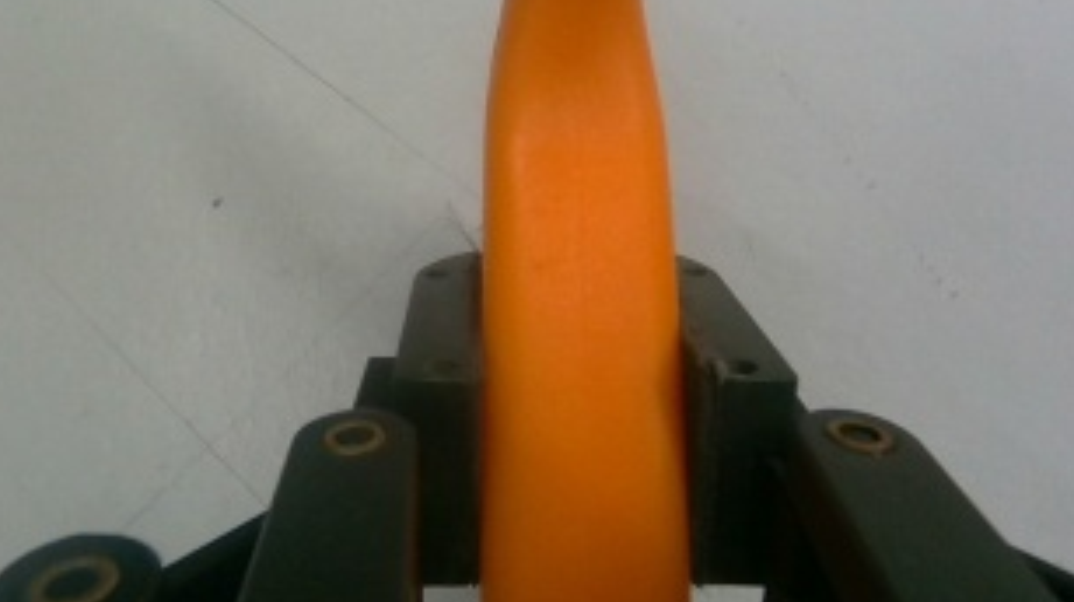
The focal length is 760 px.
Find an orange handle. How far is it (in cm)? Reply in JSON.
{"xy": [582, 432], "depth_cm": 8.0}
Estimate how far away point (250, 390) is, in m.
0.187
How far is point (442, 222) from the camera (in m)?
0.204
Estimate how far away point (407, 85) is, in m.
0.222
